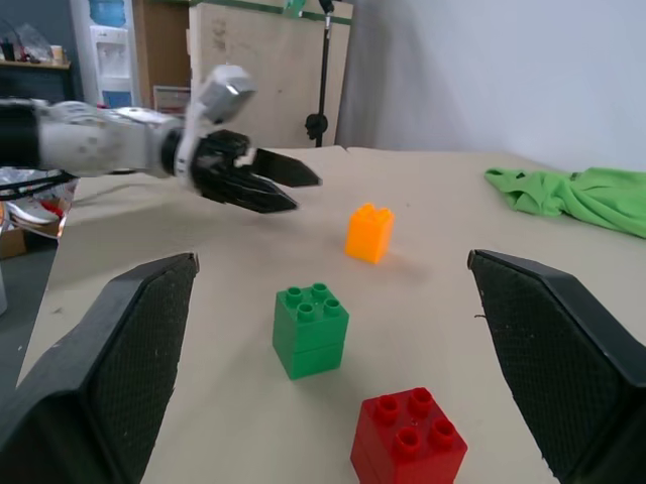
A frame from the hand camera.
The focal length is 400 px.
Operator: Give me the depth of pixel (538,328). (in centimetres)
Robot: 7.4 centimetres
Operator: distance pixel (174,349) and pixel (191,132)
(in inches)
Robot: 11.6 inches
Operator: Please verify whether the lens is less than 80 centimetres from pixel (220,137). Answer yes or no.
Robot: yes
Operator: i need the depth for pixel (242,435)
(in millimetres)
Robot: 183 millimetres
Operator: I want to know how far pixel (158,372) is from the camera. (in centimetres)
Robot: 7.5 centimetres
